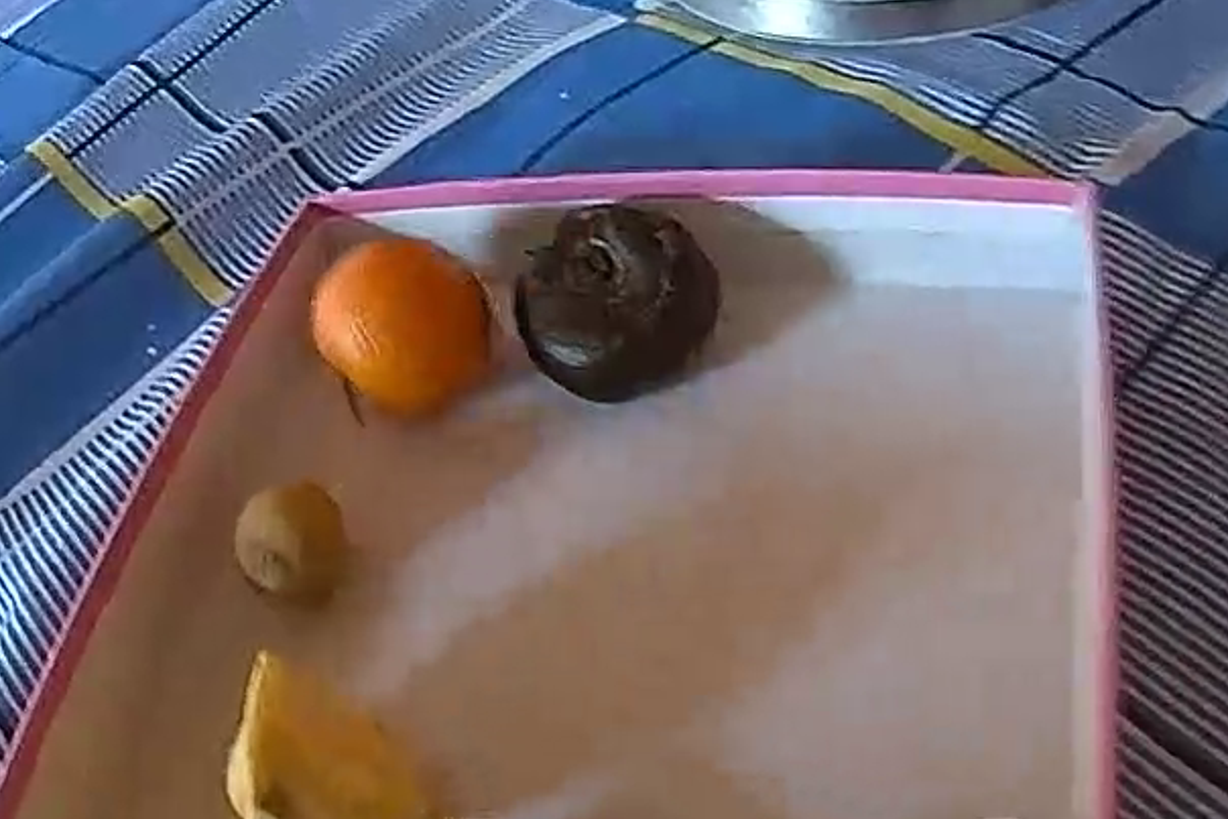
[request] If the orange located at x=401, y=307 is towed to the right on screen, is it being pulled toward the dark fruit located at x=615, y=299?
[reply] yes
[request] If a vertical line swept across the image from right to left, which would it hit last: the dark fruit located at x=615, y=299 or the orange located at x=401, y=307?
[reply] the orange
